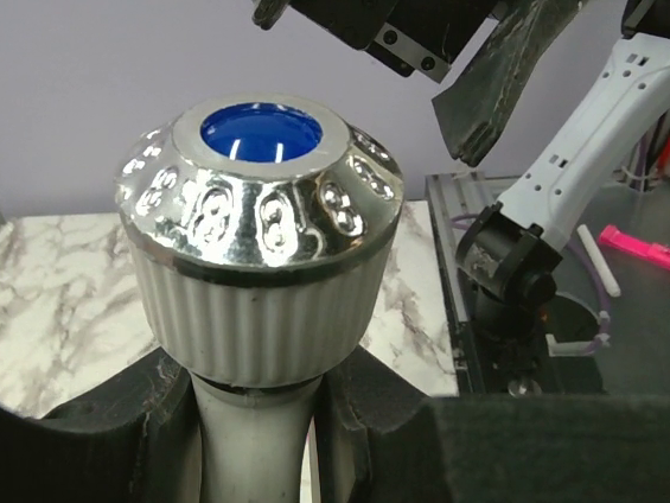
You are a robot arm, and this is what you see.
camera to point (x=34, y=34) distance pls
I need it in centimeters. Roughly 68.2 cm.
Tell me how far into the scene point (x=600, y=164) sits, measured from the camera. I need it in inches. Maybe 18.5 in.
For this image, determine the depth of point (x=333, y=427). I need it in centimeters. About 7.5 cm from the camera.
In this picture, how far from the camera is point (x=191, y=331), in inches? 2.5 in from the camera.
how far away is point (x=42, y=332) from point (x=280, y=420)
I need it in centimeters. Roughly 66.1 cm.
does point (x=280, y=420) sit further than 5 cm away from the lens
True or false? true
